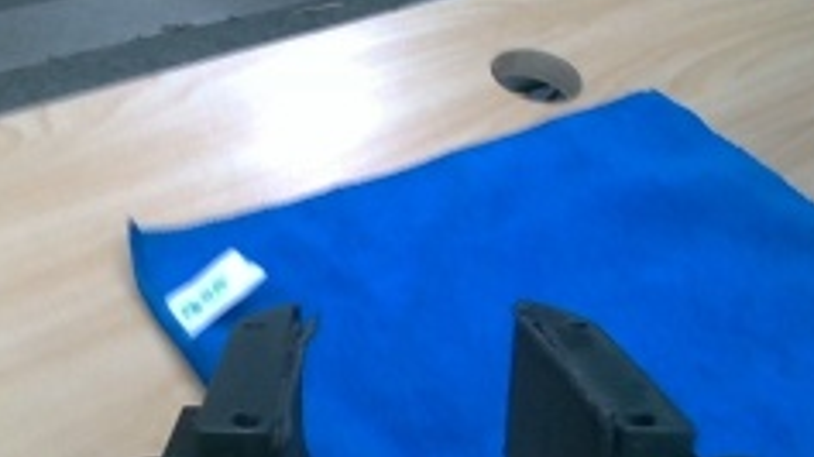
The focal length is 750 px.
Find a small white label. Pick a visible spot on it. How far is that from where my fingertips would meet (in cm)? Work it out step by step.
Where the fingertips would meet: pixel (394, 372), depth ≈ 11.4 cm
Small white label: pixel (214, 293), depth ≈ 27.2 cm
Ahead = object depth - fingertip depth = 27.2 - 11.4 = 15.8 cm
Right of the fingertips ≈ -5.2 cm
Down from the fingertips ≈ -1.8 cm
Total distance = sqrt(ahead^2 + right^2 + down^2) = sqrt(15.8^2 + (-5.2)^2 + (-1.8)^2) = 16.7 cm
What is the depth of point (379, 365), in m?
0.267
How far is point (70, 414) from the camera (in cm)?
24.5
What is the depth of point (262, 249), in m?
0.297
